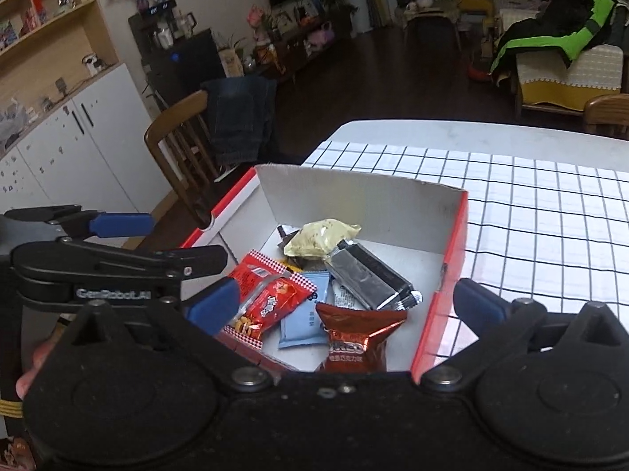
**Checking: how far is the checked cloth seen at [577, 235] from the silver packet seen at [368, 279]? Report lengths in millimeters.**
Looks like 285 mm.

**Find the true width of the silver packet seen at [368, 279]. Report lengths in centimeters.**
I'd say 4.7 cm.

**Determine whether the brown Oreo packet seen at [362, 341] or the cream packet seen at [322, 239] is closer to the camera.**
The brown Oreo packet sits closer.

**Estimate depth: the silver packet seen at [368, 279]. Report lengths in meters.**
0.323 m, roughly.

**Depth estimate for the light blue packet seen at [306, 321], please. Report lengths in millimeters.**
The light blue packet seen at [306, 321] sits about 326 mm away.

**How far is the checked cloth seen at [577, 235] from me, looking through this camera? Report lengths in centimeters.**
Approximately 35.8 cm.

